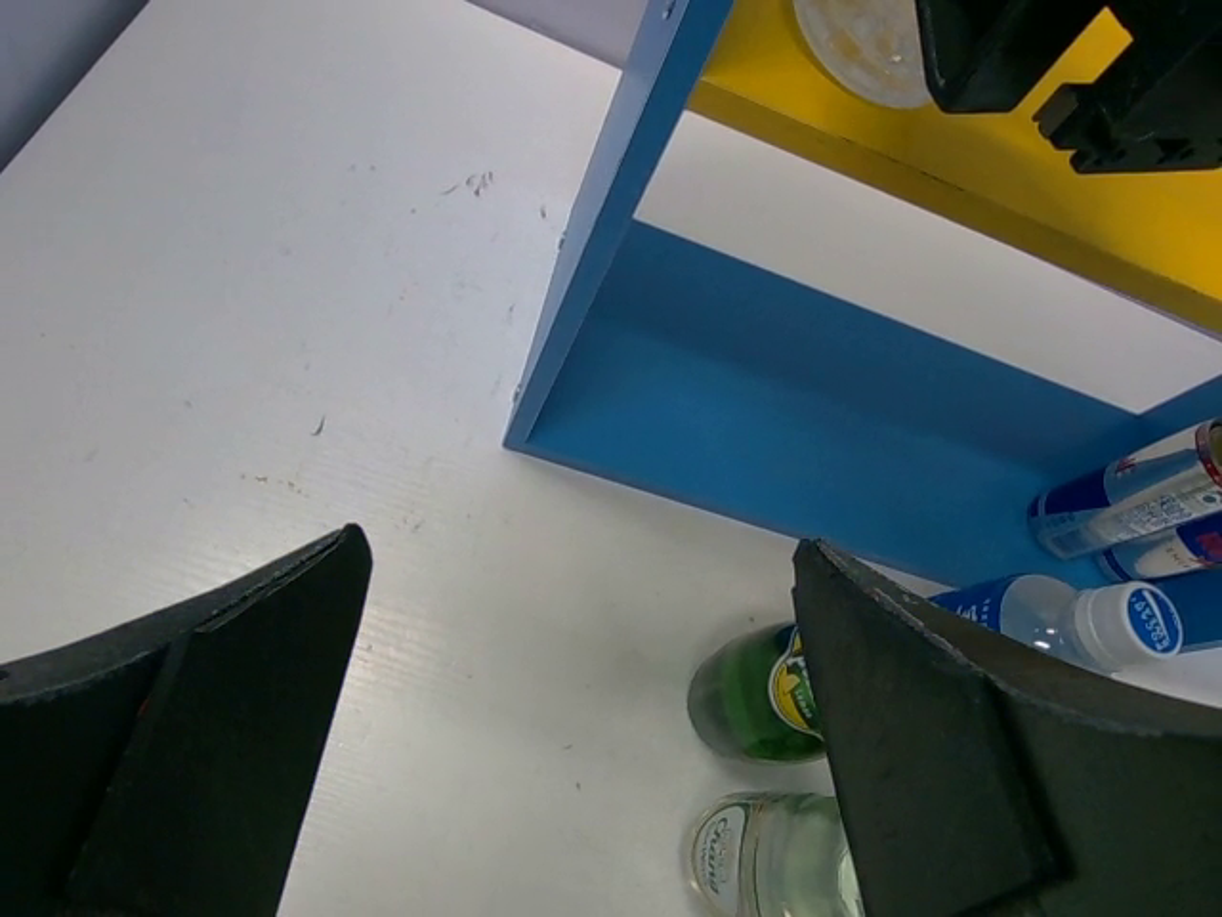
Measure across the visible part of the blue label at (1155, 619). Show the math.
True size ≈ 2.3 cm
Edge pixels: (1155, 591), (1155, 650)
Apparent size = 650 − 591 = 59 px
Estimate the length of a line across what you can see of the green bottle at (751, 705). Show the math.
True size ≈ 5.9 cm
Edge pixels: (737, 640), (763, 761)
Apparent size = √((763 − 737)² + (761 − 640)²) = 124 px
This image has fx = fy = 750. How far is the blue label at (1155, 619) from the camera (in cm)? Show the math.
Depth = focal length × true size ÷ apparent size = 750 × 2.3 ÷ 59 = 29.2 cm
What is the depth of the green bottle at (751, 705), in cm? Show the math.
Depth = focal length × true size ÷ apparent size = 750 × 5.9 ÷ 124 = 35.7 cm
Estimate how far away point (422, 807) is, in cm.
36.5
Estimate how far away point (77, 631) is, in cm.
35.1
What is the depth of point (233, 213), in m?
0.458
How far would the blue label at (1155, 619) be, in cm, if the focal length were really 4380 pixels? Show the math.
Depth = focal length × true size ÷ apparent size = 4380 × 2.3 ÷ 59 = 170.7 cm
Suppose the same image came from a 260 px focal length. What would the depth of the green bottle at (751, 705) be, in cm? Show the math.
Depth = focal length × true size ÷ apparent size = 260 × 5.9 ÷ 124 = 12.4 cm
